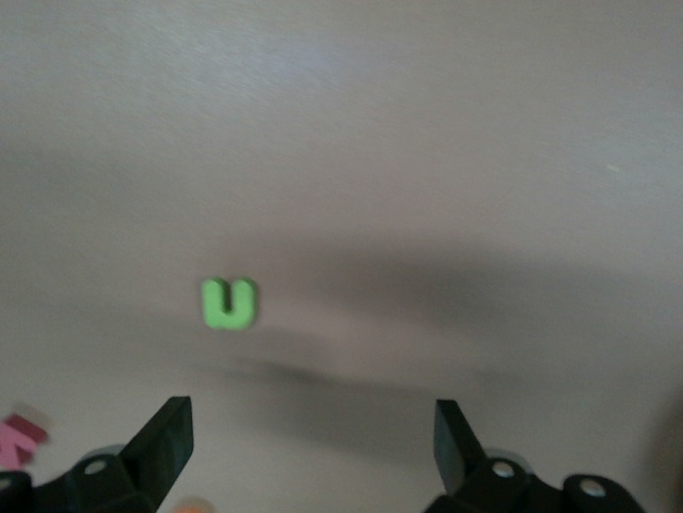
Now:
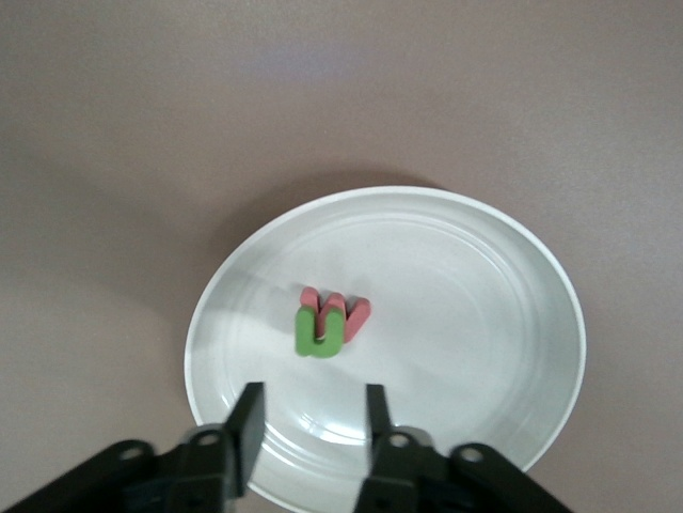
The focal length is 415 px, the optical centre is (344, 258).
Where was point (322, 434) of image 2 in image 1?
out of view
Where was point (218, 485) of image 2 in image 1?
on the gripper
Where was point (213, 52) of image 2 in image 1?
[651, 285]
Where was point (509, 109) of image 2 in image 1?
out of view
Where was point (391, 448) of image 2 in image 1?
on the gripper
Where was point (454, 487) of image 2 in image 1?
on the gripper
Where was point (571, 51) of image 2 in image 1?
out of view
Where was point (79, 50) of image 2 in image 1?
[541, 321]
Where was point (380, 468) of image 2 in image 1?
on the gripper
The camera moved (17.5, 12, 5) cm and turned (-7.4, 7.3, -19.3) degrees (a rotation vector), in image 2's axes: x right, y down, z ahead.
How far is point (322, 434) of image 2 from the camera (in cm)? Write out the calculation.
Match in image 1: out of view, so can't triangulate
Depth by eye ≈ 24.2 cm
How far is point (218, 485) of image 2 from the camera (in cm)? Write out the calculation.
Match in image 1: it moves with the camera, so can't triangulate
Depth by eye ≈ 9.2 cm
